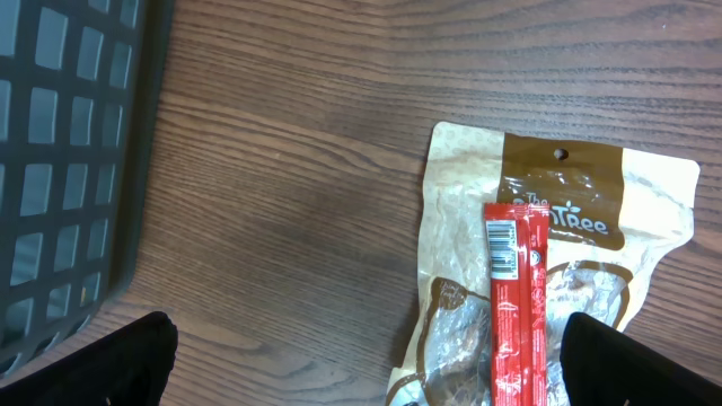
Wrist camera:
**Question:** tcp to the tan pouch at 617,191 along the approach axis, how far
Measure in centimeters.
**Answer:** 12.2 cm

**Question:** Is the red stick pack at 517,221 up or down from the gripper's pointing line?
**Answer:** down

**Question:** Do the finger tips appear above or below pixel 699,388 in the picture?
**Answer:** above

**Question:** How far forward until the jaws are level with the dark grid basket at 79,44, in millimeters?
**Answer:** 131 mm

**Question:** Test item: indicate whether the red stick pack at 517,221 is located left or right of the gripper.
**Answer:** right

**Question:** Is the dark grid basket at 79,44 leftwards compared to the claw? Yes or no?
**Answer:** yes

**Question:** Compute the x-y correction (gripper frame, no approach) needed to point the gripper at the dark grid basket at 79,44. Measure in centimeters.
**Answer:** left 14.4 cm, up 6.4 cm

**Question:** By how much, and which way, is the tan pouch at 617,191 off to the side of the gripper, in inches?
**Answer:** right 5.9 in

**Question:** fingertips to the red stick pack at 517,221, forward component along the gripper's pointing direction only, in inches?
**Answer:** 4.2 in

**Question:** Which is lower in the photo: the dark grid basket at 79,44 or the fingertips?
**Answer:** the fingertips

